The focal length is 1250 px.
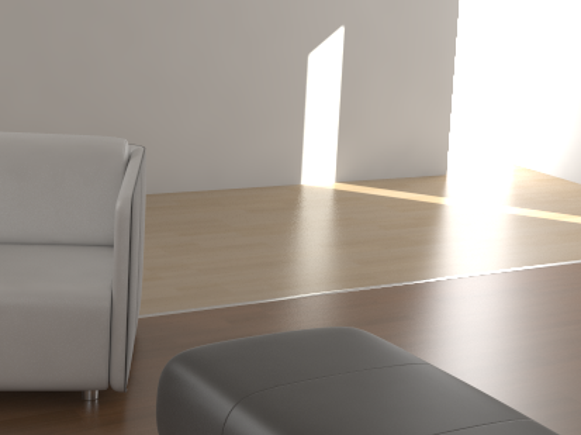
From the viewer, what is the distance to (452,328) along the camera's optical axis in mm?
4820

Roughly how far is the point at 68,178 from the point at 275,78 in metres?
2.91

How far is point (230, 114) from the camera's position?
277 inches

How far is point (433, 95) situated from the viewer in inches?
303

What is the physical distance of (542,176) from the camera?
314 inches

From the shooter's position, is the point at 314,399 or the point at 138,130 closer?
the point at 314,399

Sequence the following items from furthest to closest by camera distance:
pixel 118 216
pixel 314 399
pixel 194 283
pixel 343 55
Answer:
pixel 343 55
pixel 194 283
pixel 118 216
pixel 314 399

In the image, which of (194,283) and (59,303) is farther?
(194,283)

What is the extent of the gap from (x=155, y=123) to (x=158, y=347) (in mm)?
2532

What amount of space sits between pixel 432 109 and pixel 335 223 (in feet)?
5.16

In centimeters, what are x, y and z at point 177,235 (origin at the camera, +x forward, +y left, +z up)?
(605, 52, -8)

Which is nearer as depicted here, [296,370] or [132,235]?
[296,370]

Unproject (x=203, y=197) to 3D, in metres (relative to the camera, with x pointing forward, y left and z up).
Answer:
(6.89, 0.46, 0.11)

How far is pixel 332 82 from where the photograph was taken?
7.31 meters

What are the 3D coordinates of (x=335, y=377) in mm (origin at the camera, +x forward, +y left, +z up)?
(3257, -119, -411)

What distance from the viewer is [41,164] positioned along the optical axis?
437cm

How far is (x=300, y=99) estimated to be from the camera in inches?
285

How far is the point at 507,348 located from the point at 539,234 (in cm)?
190

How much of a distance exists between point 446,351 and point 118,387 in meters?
1.26

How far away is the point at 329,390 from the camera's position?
3168mm

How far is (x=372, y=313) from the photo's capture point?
498 cm

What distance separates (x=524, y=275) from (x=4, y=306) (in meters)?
2.60

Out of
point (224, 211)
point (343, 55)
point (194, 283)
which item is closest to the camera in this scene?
point (194, 283)
